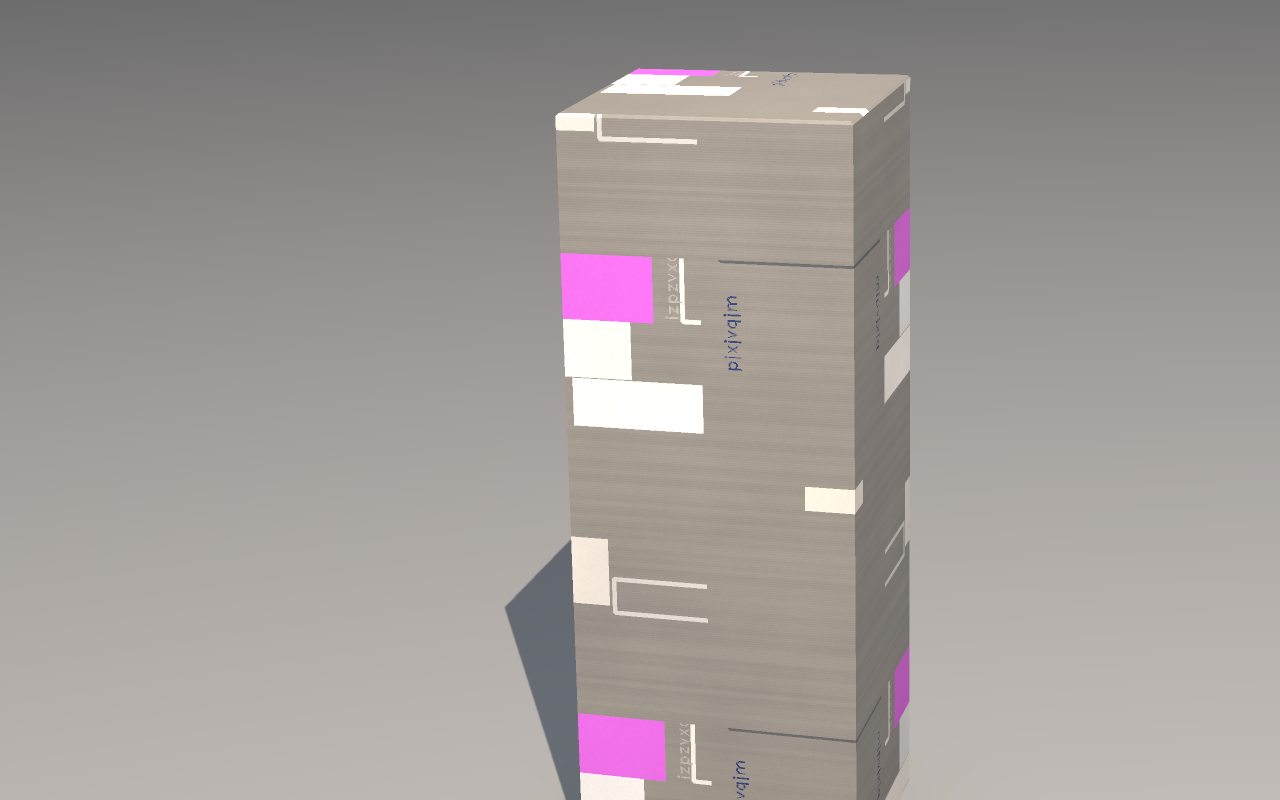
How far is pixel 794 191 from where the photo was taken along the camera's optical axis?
0.657 meters

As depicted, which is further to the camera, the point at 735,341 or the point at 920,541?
the point at 920,541

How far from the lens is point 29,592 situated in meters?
0.940

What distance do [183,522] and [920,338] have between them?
15.21 inches

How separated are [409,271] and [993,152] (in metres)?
0.437

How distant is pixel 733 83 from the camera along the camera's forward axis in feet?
2.312

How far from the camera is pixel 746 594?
27.22 inches

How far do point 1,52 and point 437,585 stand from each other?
134.5cm

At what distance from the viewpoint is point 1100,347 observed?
1.209 meters

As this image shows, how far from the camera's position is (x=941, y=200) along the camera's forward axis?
4.980ft

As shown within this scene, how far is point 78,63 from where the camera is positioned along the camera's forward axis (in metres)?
2.088

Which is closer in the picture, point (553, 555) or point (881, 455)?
point (881, 455)

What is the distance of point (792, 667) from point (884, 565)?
43 mm

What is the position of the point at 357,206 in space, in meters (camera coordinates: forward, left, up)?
(1.547, 0.166, 0.113)

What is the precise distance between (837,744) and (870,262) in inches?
5.03

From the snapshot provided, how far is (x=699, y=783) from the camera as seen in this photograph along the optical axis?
71.1 centimetres

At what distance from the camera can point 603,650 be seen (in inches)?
27.90

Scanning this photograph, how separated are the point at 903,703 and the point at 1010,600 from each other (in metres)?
0.161

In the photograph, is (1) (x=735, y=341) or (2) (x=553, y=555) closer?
(1) (x=735, y=341)

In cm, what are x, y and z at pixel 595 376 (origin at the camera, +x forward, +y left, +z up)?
(68.7, 1.2, 0.6)

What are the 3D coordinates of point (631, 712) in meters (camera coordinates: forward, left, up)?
(0.711, 0.002, -0.084)
